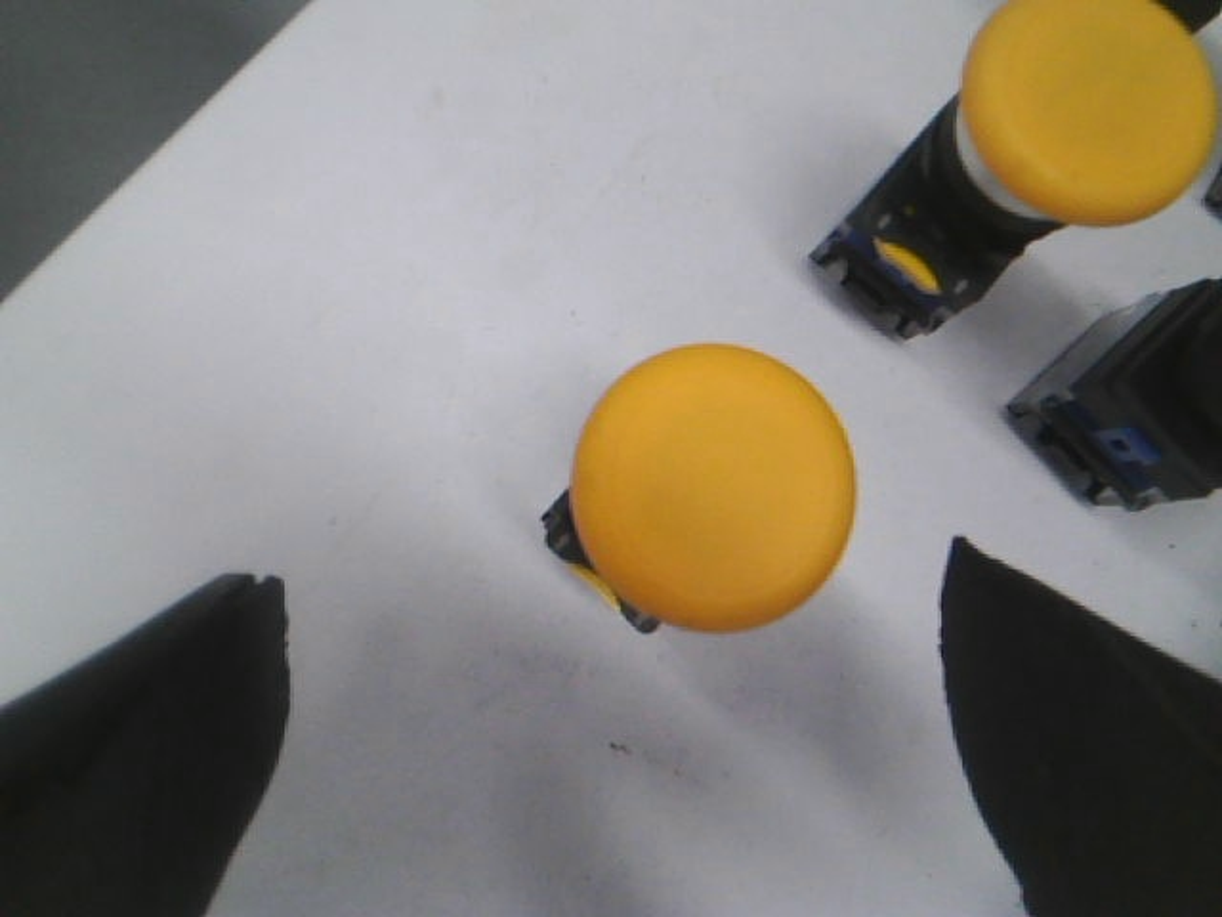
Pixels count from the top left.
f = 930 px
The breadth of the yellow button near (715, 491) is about 3.8 cm.
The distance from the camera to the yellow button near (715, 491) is 12.2 cm.
